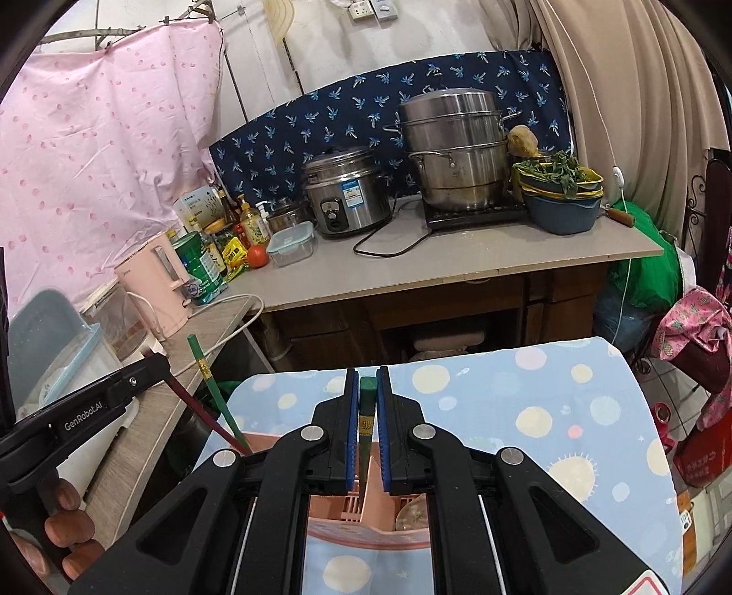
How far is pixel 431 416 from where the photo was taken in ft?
1.123

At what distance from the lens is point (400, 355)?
1.045 metres

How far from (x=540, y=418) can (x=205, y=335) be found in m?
0.644

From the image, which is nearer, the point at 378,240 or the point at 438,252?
the point at 438,252

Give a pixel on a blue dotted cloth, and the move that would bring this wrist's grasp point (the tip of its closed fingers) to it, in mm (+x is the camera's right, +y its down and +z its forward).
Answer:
[503,389], offset (180, 73, 208)

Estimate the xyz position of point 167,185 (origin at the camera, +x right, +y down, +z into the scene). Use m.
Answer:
(-0.757, -0.461, 0.797)

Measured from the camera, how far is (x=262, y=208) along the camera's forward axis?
1.058 m

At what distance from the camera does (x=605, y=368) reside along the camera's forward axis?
29.3 centimetres

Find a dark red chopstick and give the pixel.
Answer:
[206, 417]

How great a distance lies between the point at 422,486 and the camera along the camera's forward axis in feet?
0.198

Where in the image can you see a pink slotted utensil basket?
(336, 504)

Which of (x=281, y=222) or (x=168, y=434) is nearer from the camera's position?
(x=168, y=434)

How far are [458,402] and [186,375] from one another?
0.484 metres

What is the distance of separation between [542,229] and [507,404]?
510 millimetres

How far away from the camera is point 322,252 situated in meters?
0.825

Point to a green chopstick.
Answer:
(366,412)

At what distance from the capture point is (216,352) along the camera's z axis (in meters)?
0.511

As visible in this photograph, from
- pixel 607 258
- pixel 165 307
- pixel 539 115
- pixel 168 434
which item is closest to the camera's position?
pixel 168 434

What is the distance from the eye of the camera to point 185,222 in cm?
90.8

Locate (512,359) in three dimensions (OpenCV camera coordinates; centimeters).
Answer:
(21.1, 7.5, 37.3)

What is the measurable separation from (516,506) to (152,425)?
0.548 meters
